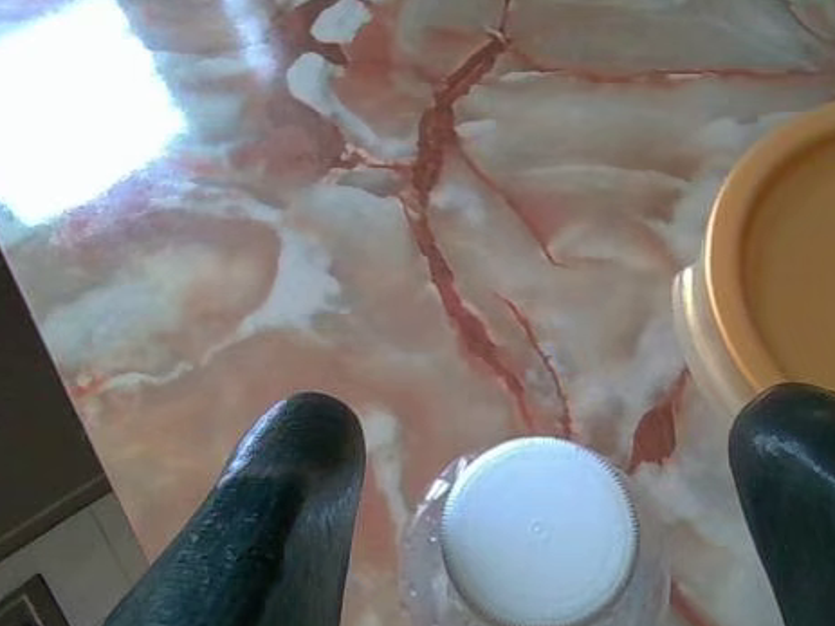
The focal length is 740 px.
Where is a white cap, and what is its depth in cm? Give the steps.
Position in the image: (538, 513)
Opposite edges: (442, 533), (637, 533)
Size in pixels = 637 - 442 = 195 px
Physical size ≈ 2.9 cm
Depth = focal length · physical size / size in pixels = 740 · 2.9 / 195 = 11.0 cm
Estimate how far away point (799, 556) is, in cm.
8.4
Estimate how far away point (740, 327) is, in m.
0.192
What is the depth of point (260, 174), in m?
0.289
